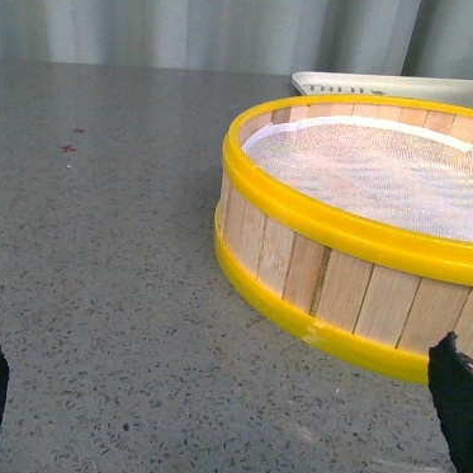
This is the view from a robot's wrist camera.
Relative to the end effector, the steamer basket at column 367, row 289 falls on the right.
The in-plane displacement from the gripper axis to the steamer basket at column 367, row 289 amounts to 2.8 inches right and 1.8 inches down.
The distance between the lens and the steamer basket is 8.1 inches.
